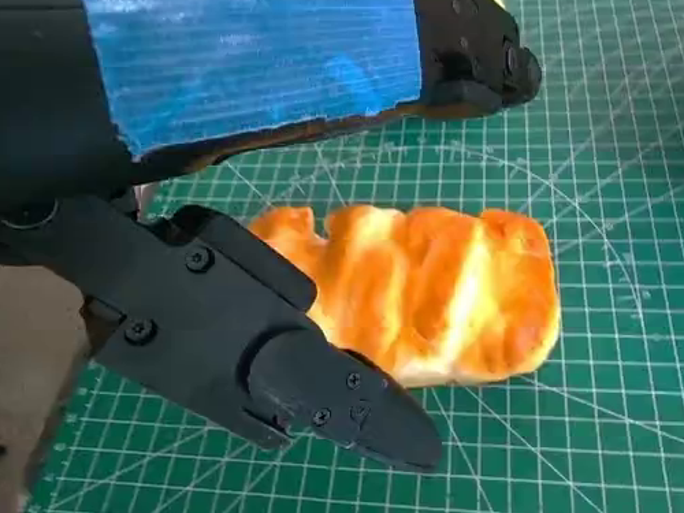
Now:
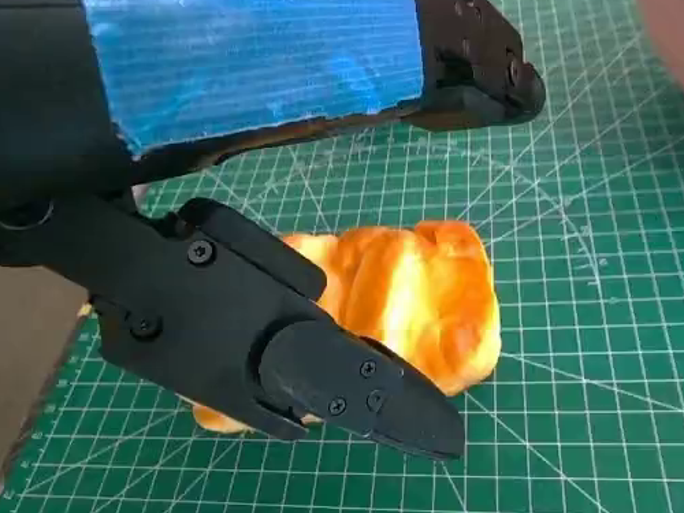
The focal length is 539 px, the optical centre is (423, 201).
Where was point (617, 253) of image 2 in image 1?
[660, 286]
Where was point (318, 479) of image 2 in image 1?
[359, 509]
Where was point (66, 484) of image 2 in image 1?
[94, 501]
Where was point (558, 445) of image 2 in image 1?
[603, 486]
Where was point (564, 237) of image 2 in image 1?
[606, 264]
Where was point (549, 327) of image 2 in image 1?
[591, 361]
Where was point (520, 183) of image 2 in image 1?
[560, 201]
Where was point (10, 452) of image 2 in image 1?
[29, 463]
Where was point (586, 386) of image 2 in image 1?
[629, 426]
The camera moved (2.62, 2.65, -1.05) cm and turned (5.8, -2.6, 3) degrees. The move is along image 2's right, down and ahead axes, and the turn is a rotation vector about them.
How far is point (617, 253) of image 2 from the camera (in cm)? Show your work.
Same point in image 1: (660, 286)
Lens distortion: small
With the camera's turn undone = (660, 286) rotated by (-5.8, 2.6, -3) degrees = (701, 332)
Shift in x = 701 - 617 = 84 px
Pixels from centre = 701 - 423 = 278 px
Depth = (focal length · move right - pixels from centre · move ahead) / shift = (539 · 2.62 - 278 · (-1.05)) / 84 = (1412.18 - (-291.9)) / 84 = 1704.08 / 84 = 20.3 cm
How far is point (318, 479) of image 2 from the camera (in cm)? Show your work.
Same point in image 1: (359, 509)
Lens distortion: small
With the camera's turn undone = (359, 509) rotated by (-5.8, 2.6, -3) degrees = (399, 587)
Shift in y = 587 - 479 = 108 px
Pixels from centre = 587 - 201 = 386 px
Depth = (focal length · move down - pixels from centre · move ahead) / shift = (539 · 2.65 - 386 · (-1.05)) / 108 = (1428.35 - (-405.3)) / 108 = 1833.65 / 108 = 17.0 cm
